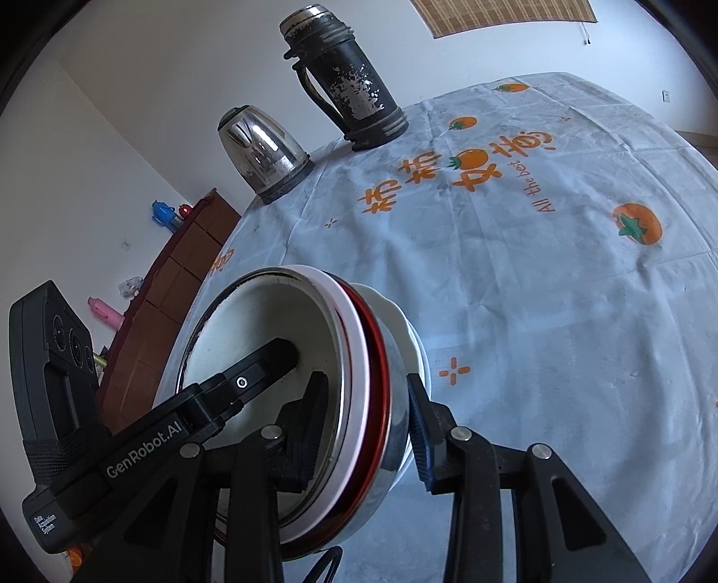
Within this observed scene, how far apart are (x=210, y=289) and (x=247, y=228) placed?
0.569 feet

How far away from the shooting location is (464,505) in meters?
0.05

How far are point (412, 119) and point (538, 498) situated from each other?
25.24 inches

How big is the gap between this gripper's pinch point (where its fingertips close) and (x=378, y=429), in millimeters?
59

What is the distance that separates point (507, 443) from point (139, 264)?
8.818 feet

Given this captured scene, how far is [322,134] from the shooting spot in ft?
5.38

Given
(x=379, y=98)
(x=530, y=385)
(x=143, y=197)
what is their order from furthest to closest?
(x=143, y=197)
(x=379, y=98)
(x=530, y=385)

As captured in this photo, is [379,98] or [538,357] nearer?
[538,357]

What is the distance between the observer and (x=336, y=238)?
1.119 ft

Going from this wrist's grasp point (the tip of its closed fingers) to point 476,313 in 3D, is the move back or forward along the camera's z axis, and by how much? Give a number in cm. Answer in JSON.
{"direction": "forward", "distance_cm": 5.8}

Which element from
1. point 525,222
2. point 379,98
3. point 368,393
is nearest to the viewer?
point 368,393

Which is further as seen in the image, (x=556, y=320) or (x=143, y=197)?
(x=143, y=197)

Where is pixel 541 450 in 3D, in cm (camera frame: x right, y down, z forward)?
(5.3, 4.2, 6.1)

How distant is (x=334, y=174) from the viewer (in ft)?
1.60

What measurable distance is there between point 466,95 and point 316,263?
0.53m

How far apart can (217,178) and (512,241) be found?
8.440ft

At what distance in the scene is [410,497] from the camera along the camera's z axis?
0.453ft

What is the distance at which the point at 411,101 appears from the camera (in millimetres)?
1347

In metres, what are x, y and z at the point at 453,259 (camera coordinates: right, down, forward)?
(0.079, -0.042, 0.226)

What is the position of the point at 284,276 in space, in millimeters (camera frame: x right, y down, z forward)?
(-32, -14, 112)

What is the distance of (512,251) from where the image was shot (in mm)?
198

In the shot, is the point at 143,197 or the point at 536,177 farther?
the point at 143,197

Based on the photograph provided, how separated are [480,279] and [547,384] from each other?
0.10 m

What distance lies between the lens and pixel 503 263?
0.649 feet

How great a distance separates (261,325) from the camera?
135mm

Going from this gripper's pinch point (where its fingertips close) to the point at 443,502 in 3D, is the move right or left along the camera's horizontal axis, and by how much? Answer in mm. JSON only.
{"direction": "right", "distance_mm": 47}

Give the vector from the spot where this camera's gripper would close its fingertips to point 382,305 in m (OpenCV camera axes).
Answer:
(0.013, -0.039, 0.051)
